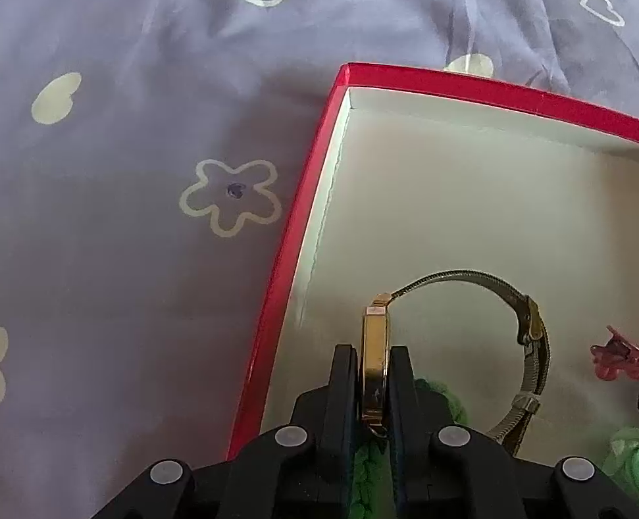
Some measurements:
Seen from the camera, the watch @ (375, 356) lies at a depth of 10.8 centimeters.
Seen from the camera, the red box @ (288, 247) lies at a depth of 13.1 centimeters.
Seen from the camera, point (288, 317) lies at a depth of 13.7 centimeters.
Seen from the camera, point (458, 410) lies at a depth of 11.9 centimeters.
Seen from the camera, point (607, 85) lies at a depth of 18.6 centimeters.
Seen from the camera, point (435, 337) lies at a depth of 13.8 centimeters.
